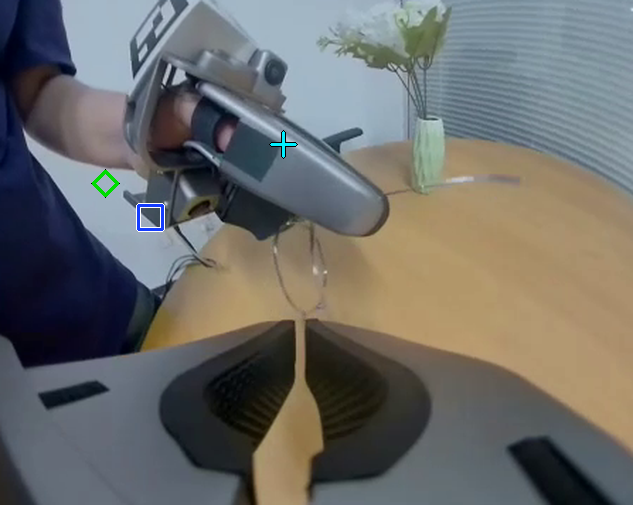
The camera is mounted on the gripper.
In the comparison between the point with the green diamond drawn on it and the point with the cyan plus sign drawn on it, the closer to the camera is the point with the cyan plus sign drawn on it.
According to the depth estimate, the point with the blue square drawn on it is 0.13 m from the camera.
